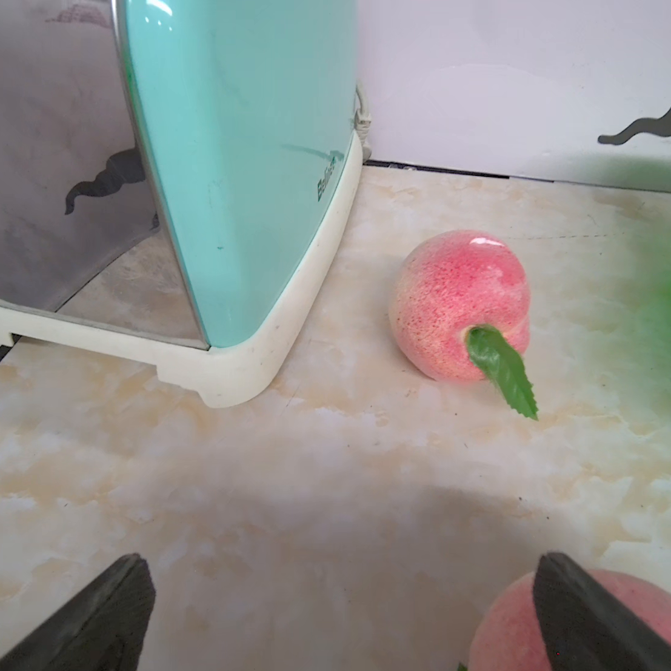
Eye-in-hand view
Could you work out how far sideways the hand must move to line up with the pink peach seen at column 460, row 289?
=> Best guess: 5.5 cm to the right.
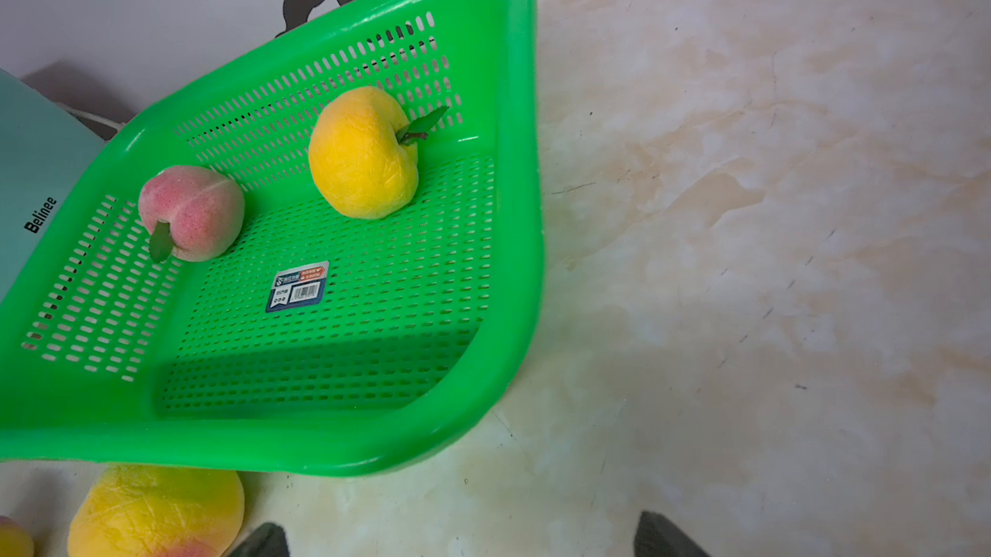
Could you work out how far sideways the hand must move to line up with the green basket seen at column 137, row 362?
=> Best guess: 26.2 cm to the left.
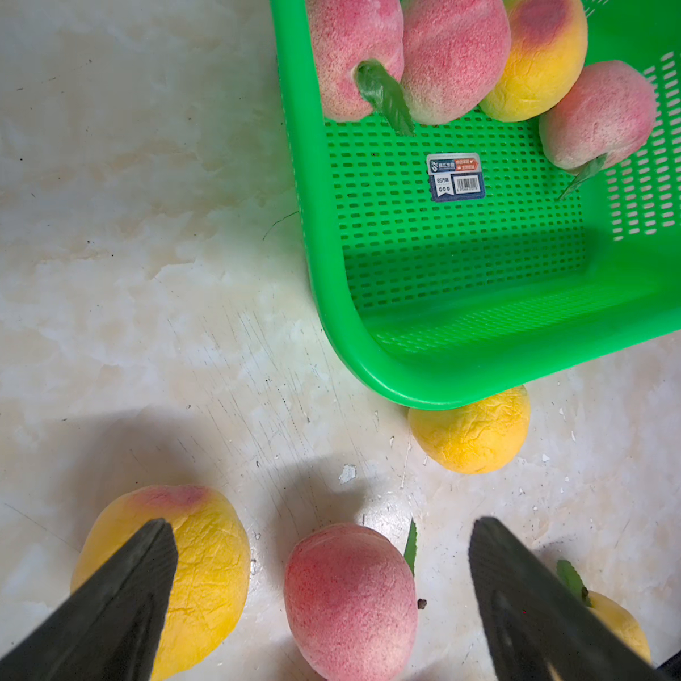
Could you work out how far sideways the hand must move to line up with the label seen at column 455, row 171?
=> Best guess: 10.8 cm to the right.
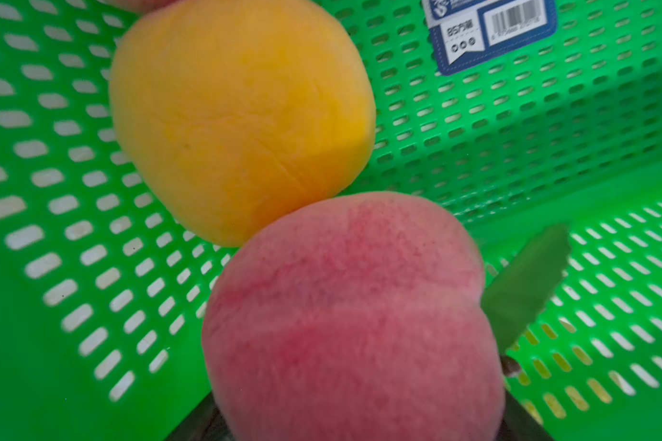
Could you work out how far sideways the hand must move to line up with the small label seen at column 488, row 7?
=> Best guess: 5.7 cm to the right.
